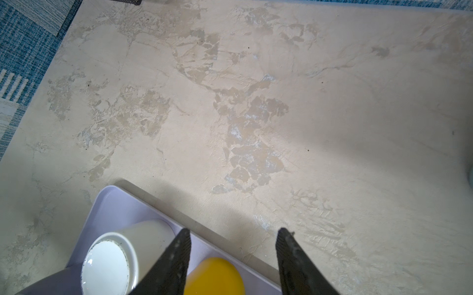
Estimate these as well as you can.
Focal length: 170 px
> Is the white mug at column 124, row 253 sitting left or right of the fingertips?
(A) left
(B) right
(A) left
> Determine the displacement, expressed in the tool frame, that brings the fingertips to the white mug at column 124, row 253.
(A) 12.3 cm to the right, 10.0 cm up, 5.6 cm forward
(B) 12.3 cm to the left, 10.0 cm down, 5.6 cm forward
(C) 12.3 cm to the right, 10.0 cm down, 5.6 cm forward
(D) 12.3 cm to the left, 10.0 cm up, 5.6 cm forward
(B) 12.3 cm to the left, 10.0 cm down, 5.6 cm forward
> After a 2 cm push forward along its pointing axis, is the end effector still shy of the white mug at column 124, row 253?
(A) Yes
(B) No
(A) Yes
